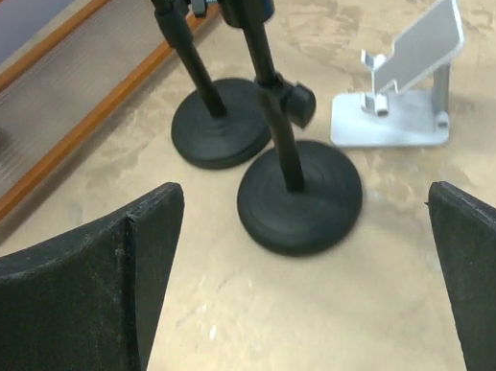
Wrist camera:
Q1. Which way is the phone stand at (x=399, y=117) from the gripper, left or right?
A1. I'm going with right.

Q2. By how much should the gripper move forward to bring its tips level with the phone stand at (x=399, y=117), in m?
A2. Roughly 0.192 m ahead of the tips.

